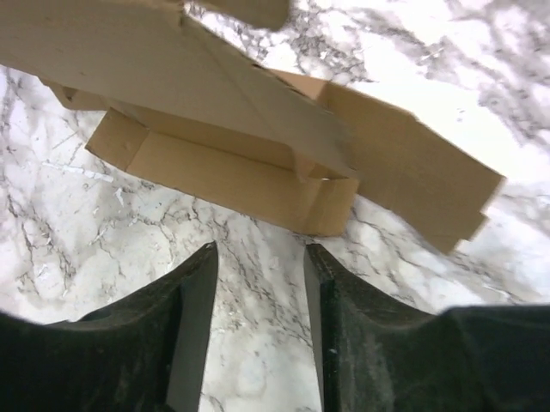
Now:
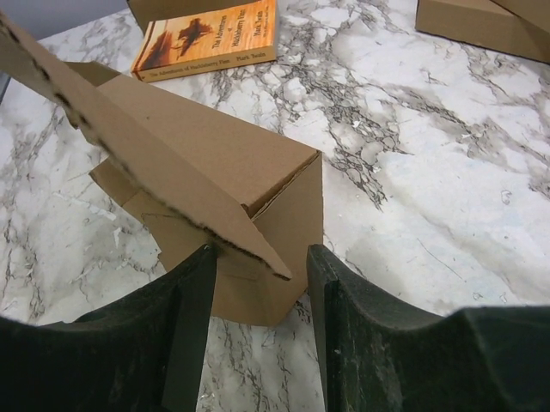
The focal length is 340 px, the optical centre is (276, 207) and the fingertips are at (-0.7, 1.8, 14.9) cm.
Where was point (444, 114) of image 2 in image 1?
[405, 36]
